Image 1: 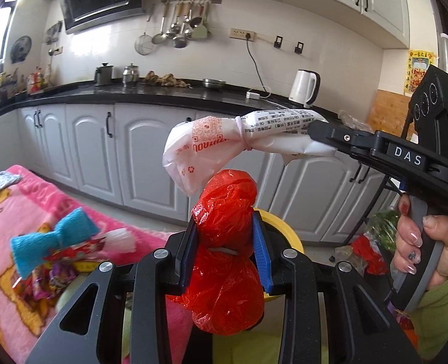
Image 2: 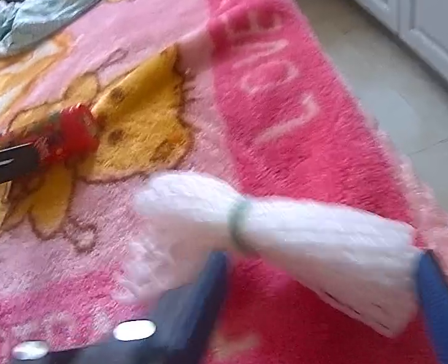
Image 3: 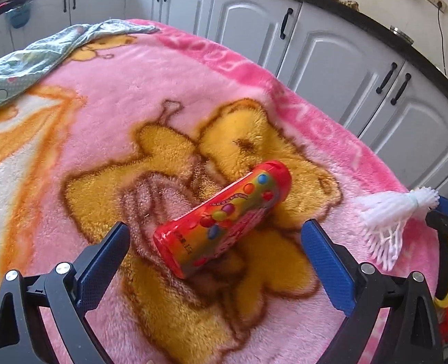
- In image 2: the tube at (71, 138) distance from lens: 9.9 in.
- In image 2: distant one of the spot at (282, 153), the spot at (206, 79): The spot at (206, 79).
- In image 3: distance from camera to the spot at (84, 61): 9.0 in.
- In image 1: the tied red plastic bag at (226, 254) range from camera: 4.5 in.
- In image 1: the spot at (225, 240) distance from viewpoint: 4.4 in.
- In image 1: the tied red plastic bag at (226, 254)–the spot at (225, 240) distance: 0.5 in.
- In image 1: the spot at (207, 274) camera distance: 4.3 in.
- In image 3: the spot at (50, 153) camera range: 5.3 in.
